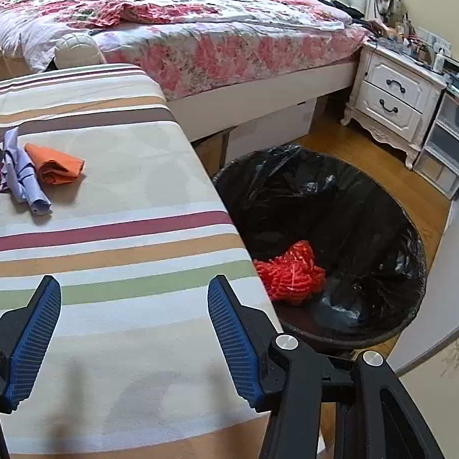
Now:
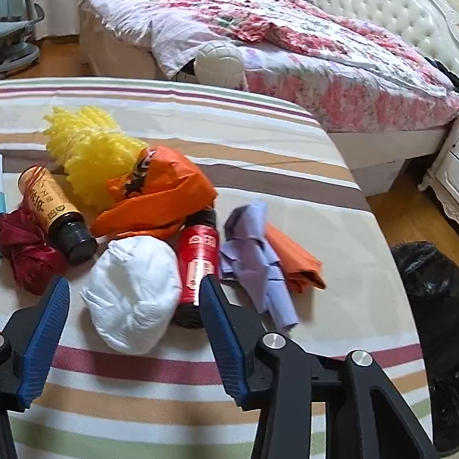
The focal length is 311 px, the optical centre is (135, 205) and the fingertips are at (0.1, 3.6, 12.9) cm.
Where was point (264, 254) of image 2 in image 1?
[19, 161]
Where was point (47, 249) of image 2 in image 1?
out of view
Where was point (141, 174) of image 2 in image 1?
out of view
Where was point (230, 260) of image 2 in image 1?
[4, 174]
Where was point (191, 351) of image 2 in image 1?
out of view
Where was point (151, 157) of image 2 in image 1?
out of view
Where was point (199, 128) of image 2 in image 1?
[24, 103]
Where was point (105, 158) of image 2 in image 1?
out of view
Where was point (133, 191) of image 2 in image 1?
out of view
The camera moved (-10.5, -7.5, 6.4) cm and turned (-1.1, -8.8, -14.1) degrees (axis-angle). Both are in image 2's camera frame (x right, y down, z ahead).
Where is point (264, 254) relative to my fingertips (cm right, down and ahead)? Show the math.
Same point in image 1: (19, 161)
Lens distortion: too large to triangulate
Depth by eye ≈ 14.1 cm
Right of the camera ≈ 6.3 cm
Down from the camera ≈ 2.4 cm
From the fingertips = (right, down, depth) - fingertips = (6.3, 2.4, 14.1) - (0.1, 3.6, 12.9) = (6.2, -1.2, 1.2) cm
Between the fingers? no
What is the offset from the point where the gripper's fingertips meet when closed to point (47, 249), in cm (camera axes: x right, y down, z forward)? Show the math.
Same point in image 1: out of view, so can't triangulate
Depth by eye ≈ 15.5 cm
Right of the camera ≈ -4.5 cm
Down from the camera ≈ 2.3 cm
From the fingertips = (right, down, depth) - fingertips = (-4.5, 2.3, 15.5) - (0.1, 3.6, 12.9) = (-4.6, -1.3, 2.6) cm
Between the fingers? no
